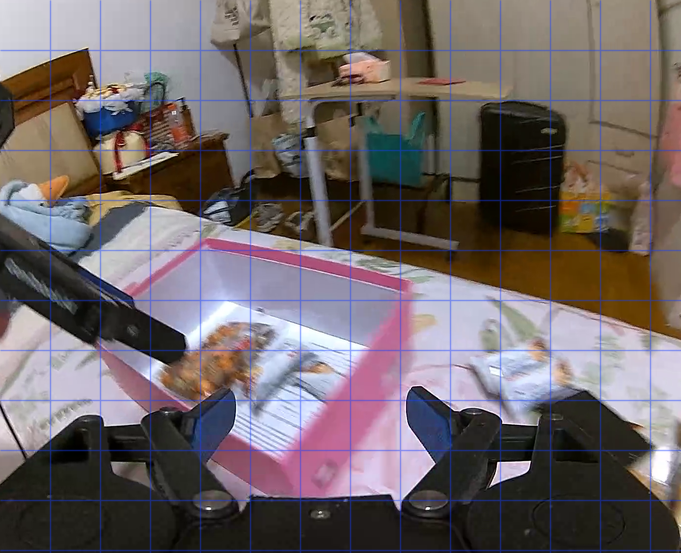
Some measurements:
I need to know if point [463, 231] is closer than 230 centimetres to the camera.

yes

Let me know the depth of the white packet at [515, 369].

Around 33 centimetres.

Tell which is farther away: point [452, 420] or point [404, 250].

That would be point [404, 250].

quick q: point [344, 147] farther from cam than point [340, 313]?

yes

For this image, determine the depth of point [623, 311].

The camera is 99 centimetres from point [623, 311].

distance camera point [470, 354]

It's roughly 38 centimetres from the lens.

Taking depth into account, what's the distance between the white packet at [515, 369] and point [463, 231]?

124 centimetres

